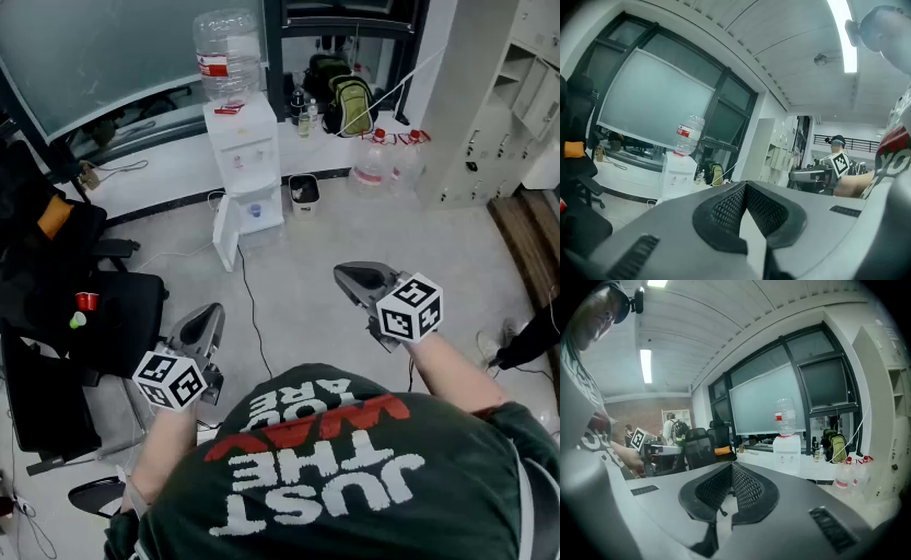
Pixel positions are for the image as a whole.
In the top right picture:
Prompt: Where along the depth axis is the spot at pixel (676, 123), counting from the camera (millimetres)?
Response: The camera is 1369 mm from the spot at pixel (676, 123).

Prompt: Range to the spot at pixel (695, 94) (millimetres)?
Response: Depth: 1452 mm.

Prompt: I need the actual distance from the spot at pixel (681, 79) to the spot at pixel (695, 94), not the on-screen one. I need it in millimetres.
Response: approx 345 mm

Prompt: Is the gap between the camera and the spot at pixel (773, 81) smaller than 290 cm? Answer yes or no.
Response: yes

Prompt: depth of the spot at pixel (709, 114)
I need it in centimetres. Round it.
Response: It's about 157 cm away.

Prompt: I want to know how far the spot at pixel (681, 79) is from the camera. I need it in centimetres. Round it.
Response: Somewhere near 126 cm.

